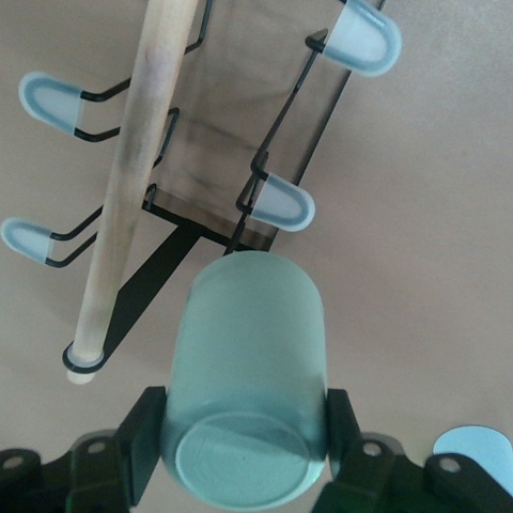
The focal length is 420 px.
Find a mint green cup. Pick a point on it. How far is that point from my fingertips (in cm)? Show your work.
Where the fingertips would meet: at (249, 408), depth ≈ 16.4 cm
Mint green cup: at (244, 428), depth ≈ 12.6 cm
Ahead = object depth − fingertip depth = 12.6 − 16.4 = -3.8 cm
Right of the fingertips ≈ 0.1 cm
Down from the fingertips ≈ -0.8 cm
Total distance = √(ahead² + right² + down²) = √((-3.8)² + 0.1² + (-0.8)²) = 3.9 cm
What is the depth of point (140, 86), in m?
0.134
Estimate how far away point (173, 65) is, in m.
0.132
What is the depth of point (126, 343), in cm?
43.8
